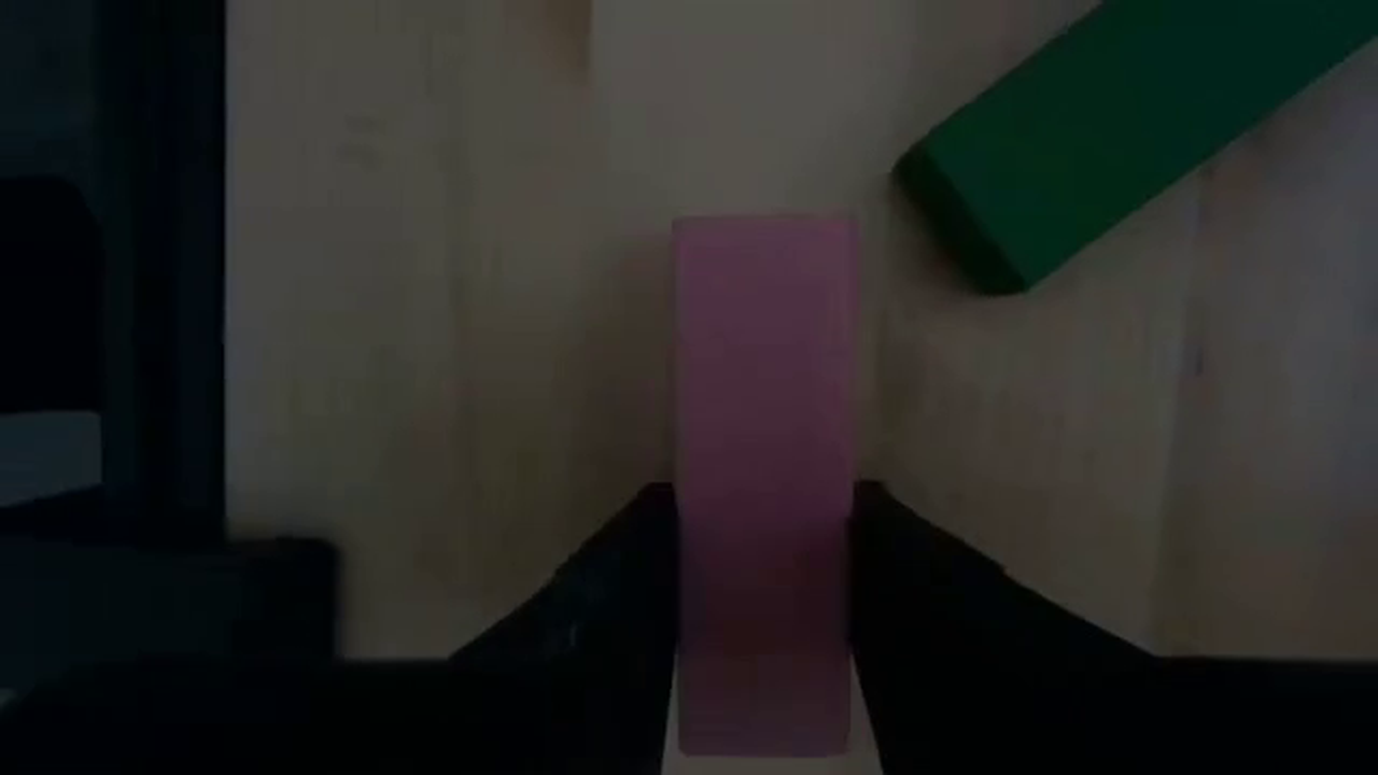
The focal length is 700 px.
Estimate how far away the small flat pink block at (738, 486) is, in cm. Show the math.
Actual size ~ 2.3 cm
Edges: (675, 486), (853, 486)
Size in the image = 853 - 675 = 178 px
Depth = focal length * actual size / size in the image = 700 * 2.3 / 178 = 9.0 cm
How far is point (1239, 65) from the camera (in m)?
0.09
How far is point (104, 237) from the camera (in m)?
0.10
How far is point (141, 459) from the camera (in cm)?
10.7
